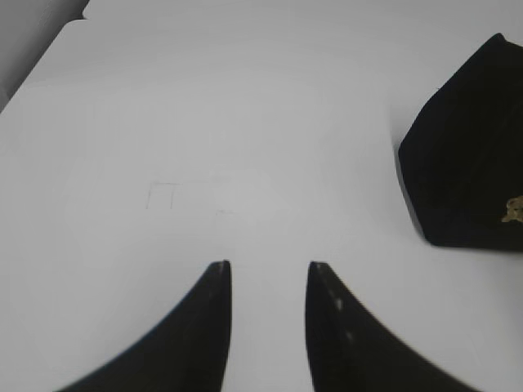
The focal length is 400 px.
Operator: What's the approach-axis offset to the bag @ column 466, row 156 from the fingertips, in mm? Digits only.
Robot: 268
Operator: Check: the bag @ column 466, row 156 lies to the left of the end effector?
Robot: No.
